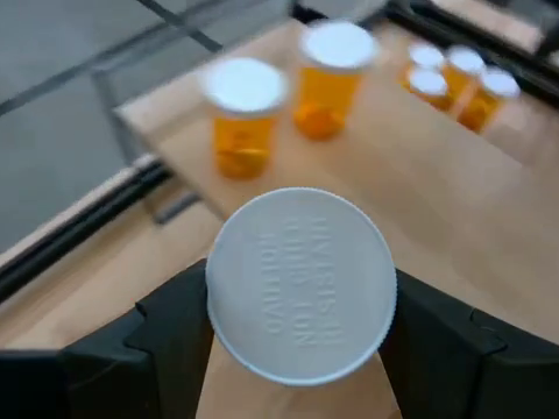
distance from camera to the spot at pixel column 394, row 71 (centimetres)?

55.8 cm.

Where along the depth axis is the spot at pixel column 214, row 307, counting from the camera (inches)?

The depth is 3.4 in.

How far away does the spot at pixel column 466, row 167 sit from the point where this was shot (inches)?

11.1 in.

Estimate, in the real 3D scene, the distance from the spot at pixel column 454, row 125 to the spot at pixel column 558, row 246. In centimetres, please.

Approximately 11.3 cm.

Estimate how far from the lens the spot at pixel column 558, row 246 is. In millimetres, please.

Its depth is about 256 mm.

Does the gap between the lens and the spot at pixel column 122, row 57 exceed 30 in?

Yes.

